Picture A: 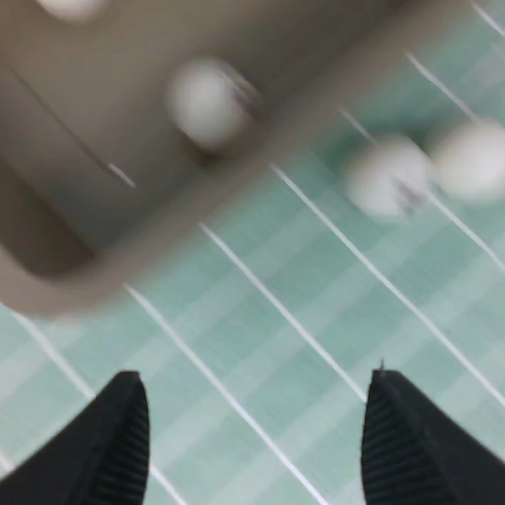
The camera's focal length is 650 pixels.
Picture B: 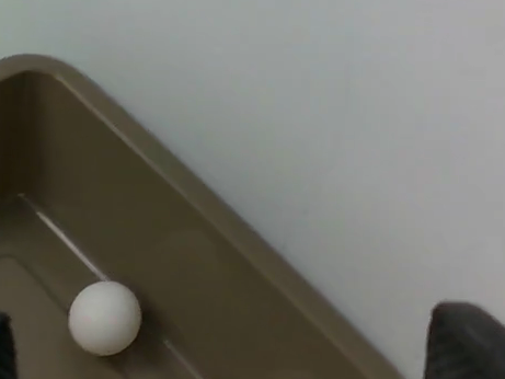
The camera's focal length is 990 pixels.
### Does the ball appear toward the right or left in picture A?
Right.

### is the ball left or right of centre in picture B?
Left.

